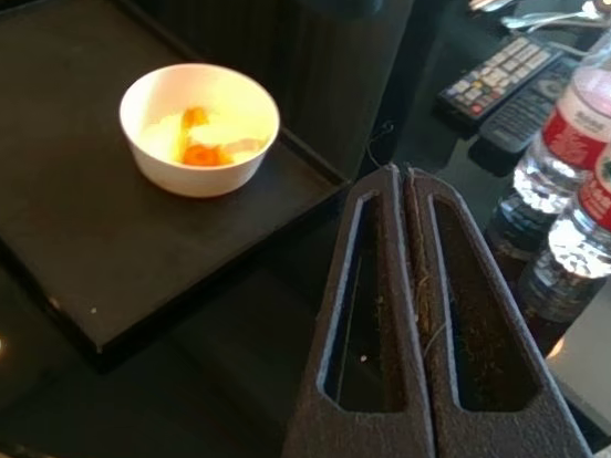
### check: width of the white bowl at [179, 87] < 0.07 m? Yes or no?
No

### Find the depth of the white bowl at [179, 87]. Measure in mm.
596

